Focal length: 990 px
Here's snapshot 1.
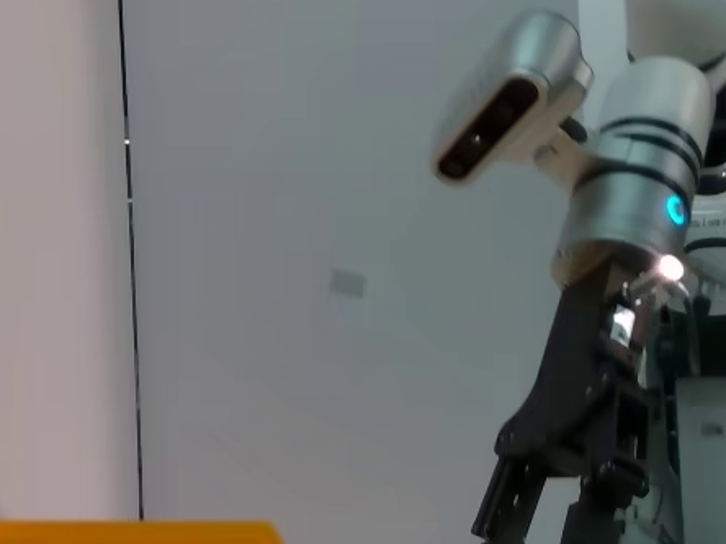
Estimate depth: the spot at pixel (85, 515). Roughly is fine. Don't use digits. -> Eighty centimetres
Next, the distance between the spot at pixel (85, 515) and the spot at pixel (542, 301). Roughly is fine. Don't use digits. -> Forty centimetres
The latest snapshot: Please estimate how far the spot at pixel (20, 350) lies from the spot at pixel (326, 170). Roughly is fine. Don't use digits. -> Twenty-eight centimetres
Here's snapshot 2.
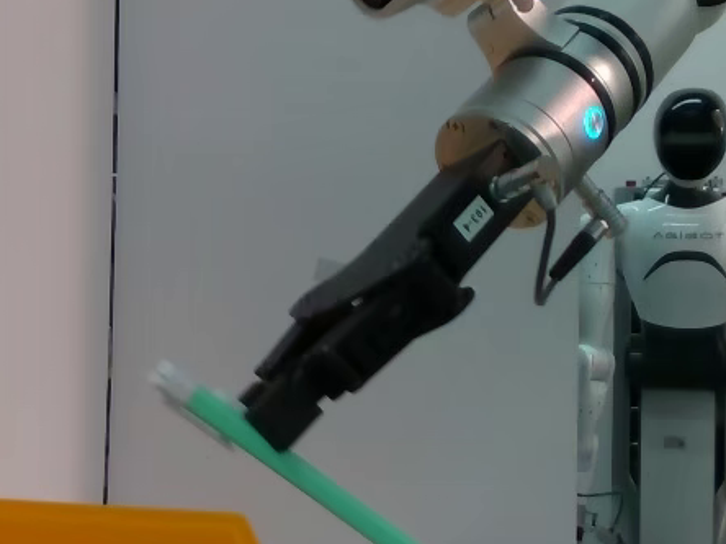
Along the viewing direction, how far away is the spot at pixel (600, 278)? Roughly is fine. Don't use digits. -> Two hundred twenty-four centimetres
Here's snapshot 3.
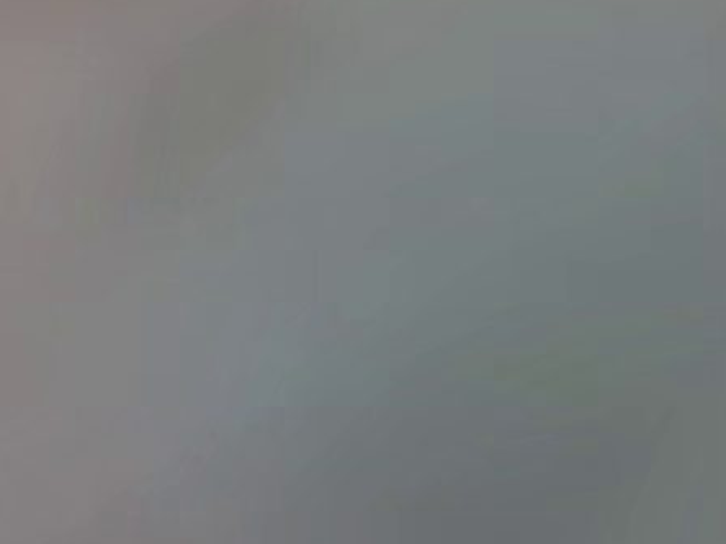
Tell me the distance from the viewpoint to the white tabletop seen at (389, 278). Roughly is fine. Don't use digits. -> Nineteen centimetres
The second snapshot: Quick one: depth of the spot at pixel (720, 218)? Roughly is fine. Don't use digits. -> Two hundred sixteen centimetres
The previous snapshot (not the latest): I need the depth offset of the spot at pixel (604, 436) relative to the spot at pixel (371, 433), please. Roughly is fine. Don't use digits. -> One hundred fifty-eight centimetres
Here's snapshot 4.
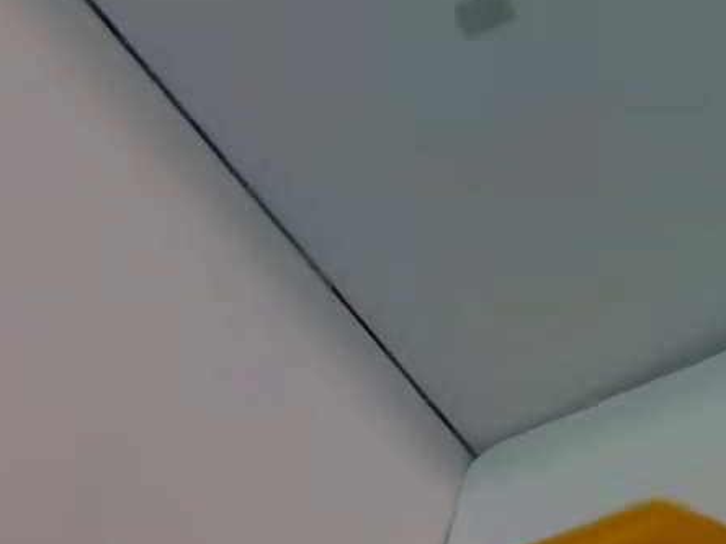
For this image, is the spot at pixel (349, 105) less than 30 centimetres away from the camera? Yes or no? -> No
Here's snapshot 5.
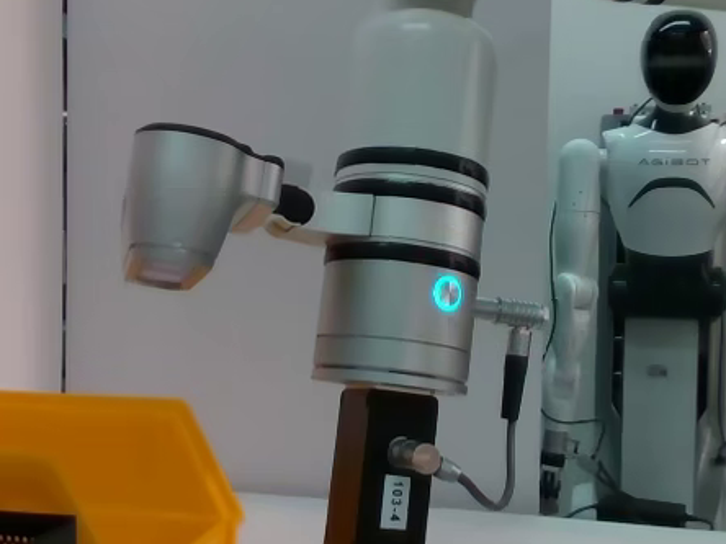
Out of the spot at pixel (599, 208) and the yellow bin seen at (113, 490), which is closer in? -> The yellow bin seen at (113, 490)
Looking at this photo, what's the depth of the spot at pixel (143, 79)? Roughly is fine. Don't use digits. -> Eighty-one centimetres
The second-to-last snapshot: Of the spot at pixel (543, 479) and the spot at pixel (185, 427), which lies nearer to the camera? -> The spot at pixel (185, 427)
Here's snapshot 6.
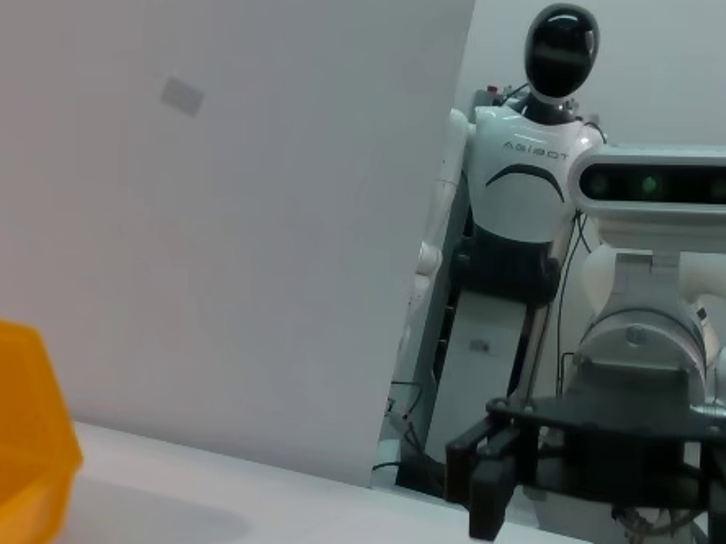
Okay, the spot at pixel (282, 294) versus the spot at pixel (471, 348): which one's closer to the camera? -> The spot at pixel (282, 294)
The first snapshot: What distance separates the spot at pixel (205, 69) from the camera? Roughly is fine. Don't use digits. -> Eighty-six centimetres
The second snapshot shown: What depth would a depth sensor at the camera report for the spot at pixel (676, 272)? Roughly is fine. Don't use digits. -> Two hundred eighteen centimetres
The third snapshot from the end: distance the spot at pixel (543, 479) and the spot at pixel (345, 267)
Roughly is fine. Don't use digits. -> Nineteen centimetres
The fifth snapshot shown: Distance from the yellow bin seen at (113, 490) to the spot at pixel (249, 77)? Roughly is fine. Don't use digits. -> Thirty-eight centimetres
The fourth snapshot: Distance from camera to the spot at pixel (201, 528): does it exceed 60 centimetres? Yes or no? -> No
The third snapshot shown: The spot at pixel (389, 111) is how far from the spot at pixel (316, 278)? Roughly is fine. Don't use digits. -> Three centimetres
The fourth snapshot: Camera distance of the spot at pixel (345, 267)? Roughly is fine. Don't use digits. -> Sixty-six centimetres
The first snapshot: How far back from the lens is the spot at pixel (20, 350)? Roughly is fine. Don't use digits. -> Seventy-three centimetres
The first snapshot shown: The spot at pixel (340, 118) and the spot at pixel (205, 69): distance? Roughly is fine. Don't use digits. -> Thirteen centimetres
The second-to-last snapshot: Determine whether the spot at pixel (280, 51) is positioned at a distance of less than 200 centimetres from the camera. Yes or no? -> Yes
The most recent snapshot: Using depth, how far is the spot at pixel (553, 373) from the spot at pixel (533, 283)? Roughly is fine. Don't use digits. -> Twenty-seven centimetres
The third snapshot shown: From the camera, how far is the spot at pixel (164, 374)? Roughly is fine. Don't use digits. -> Nineteen centimetres
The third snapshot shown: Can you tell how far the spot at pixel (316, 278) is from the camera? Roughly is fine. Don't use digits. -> Nineteen centimetres
